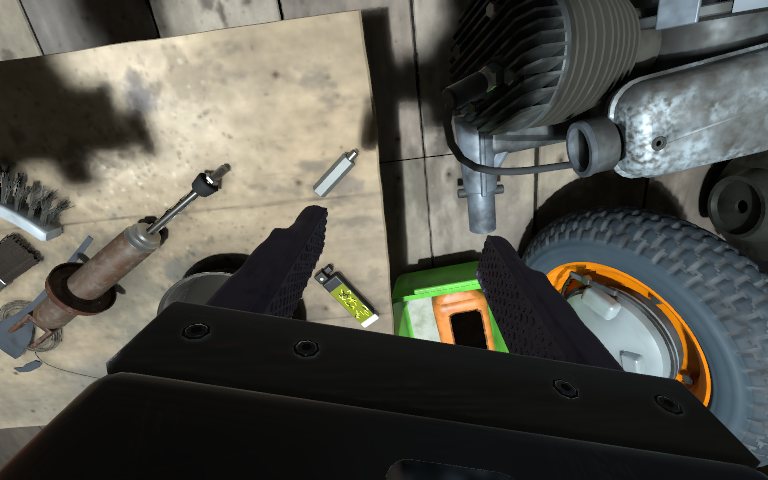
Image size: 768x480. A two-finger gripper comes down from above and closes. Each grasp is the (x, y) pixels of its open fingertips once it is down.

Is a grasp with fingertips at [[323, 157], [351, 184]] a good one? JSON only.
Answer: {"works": true}

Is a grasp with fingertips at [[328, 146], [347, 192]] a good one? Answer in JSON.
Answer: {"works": true}

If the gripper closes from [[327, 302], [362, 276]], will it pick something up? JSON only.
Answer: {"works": true}

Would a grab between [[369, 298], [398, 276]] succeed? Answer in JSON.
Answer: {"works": false, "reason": "misses"}

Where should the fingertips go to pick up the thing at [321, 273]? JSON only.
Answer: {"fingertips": [[333, 304], [362, 282]]}

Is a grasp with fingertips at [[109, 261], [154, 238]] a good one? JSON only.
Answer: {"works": false, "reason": "too_narrow"}

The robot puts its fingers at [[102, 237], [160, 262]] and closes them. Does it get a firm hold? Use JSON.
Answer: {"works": true}

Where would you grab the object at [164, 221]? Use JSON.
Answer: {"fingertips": [[139, 209], [174, 250]]}

